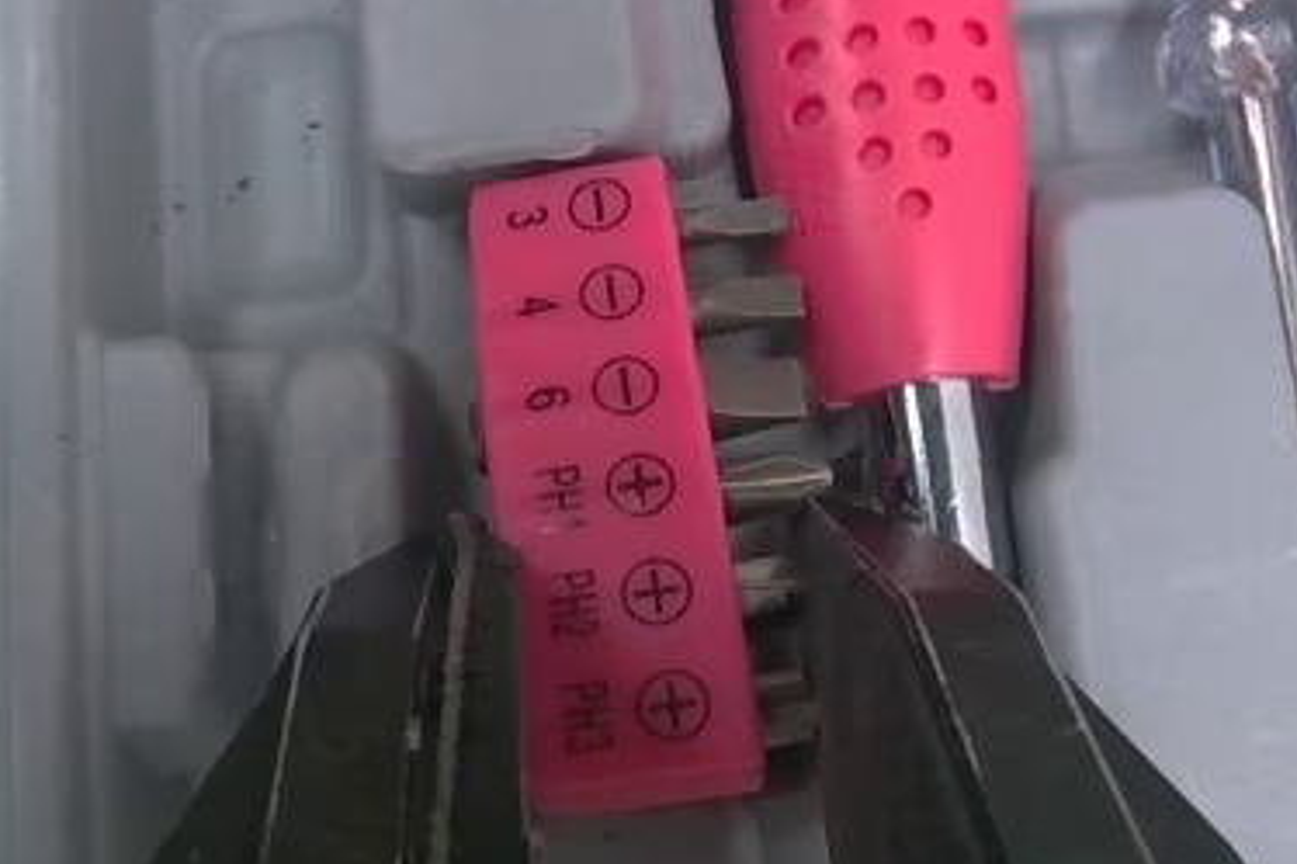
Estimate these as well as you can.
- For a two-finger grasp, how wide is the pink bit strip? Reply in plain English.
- The pink bit strip has a width of 1.6 cm.
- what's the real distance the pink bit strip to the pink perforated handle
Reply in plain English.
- The actual distance between the pink bit strip and the pink perforated handle is close to 3.6 cm.
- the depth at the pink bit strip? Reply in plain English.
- The pink bit strip appears at a camera distance of 9.7 cm.
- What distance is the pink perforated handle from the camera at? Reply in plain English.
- The camera sees the pink perforated handle at a depth of 10.3 cm.
